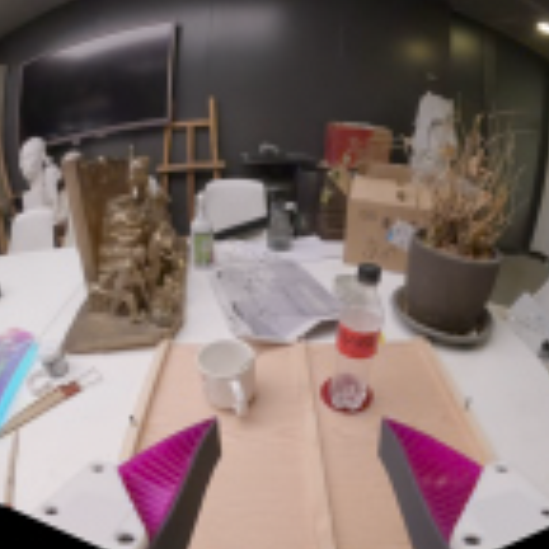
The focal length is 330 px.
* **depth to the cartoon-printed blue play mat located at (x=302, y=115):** Not in frame
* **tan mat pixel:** (x=287, y=447)
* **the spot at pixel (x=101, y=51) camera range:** 185 cm
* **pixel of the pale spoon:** Pale spoon not visible
